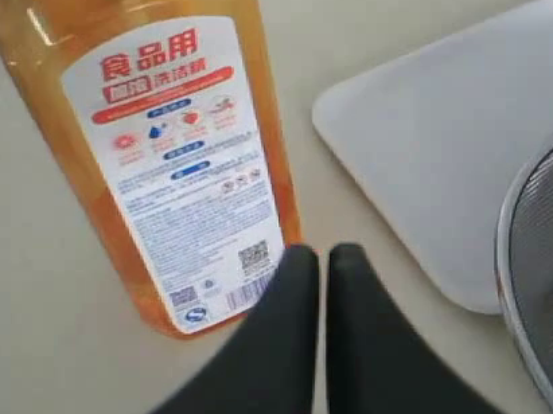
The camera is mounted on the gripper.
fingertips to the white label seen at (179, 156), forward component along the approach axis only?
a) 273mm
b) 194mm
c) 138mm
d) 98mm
c) 138mm
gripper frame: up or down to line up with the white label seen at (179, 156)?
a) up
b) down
b) down
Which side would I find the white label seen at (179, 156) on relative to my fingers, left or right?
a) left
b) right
a) left
